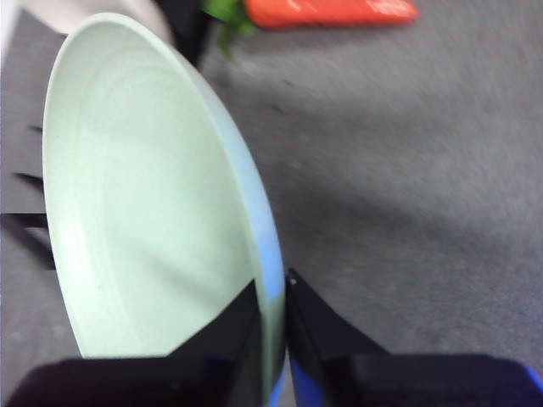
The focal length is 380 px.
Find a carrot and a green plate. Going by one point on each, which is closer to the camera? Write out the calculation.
Carrot: at (268, 13), depth ≈ 30.6 cm
Green plate: at (161, 220), depth ≈ 19.2 cm
Compare the depths: 19.2 < 30.6
Closer: green plate
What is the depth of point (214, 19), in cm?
37.9
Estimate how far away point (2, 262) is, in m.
0.549
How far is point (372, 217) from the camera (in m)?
0.274
